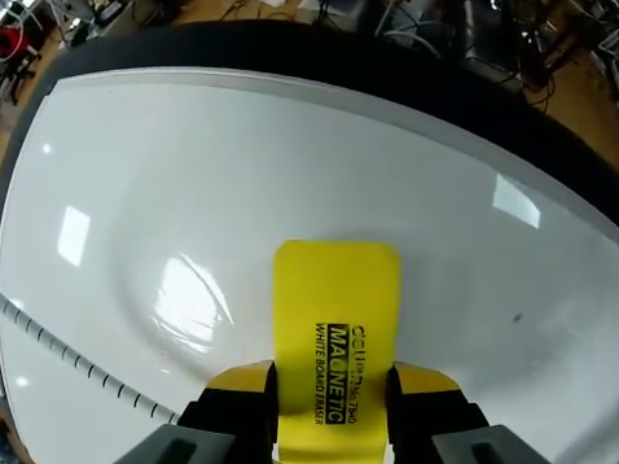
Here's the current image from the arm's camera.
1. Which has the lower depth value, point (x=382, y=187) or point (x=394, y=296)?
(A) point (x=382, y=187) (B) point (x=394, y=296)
(B) point (x=394, y=296)
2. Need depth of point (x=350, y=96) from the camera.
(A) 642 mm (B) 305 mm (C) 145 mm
(C) 145 mm
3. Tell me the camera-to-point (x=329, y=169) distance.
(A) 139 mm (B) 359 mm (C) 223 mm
(A) 139 mm
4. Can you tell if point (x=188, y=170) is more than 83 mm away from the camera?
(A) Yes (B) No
(A) Yes
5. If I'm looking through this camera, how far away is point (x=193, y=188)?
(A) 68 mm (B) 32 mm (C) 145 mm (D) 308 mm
(C) 145 mm
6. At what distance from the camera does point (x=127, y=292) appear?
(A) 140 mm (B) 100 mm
(A) 140 mm
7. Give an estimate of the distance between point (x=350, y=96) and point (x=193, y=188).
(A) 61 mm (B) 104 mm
(B) 104 mm
